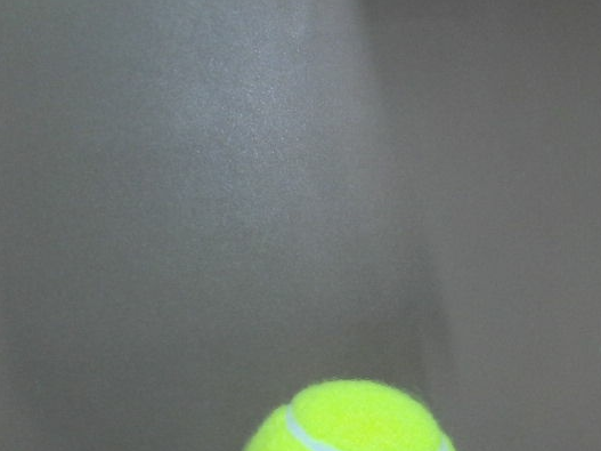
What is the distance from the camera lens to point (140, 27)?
23.0cm

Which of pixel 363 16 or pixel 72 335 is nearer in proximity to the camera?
pixel 72 335

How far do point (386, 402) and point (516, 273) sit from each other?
3.83 inches

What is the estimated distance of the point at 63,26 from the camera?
227mm

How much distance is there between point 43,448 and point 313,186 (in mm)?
138

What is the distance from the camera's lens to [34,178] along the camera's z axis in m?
0.210

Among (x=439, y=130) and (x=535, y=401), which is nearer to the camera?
(x=535, y=401)

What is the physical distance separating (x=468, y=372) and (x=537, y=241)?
6.6 centimetres

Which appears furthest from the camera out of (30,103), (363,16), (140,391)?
(363,16)

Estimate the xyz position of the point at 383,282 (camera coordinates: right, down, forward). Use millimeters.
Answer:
(34, 23, 213)

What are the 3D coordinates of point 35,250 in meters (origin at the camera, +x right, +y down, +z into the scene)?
(-0.100, 0.010, 0.203)

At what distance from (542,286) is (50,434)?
0.655ft

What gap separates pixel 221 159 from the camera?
21.9 cm

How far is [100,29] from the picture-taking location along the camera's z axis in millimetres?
228

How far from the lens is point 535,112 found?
0.240 m

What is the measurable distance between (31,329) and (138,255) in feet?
0.150

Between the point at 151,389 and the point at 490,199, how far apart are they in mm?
159

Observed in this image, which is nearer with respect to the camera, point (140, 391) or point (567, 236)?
point (140, 391)

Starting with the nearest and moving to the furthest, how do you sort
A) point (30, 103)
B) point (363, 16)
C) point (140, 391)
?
point (140, 391) → point (30, 103) → point (363, 16)

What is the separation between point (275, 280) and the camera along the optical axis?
20.9 cm

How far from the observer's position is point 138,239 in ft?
0.683

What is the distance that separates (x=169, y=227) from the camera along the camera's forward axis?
0.210 meters

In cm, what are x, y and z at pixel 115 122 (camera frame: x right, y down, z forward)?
(-7.5, -4.2, 21.9)
